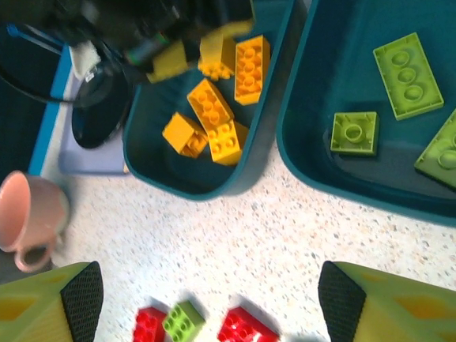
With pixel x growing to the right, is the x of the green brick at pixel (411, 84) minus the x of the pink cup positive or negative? positive
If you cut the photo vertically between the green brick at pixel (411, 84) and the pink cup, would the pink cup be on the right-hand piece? no
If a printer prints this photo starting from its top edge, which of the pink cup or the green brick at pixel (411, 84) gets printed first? the green brick
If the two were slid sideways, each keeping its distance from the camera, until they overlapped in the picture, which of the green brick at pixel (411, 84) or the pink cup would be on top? the green brick
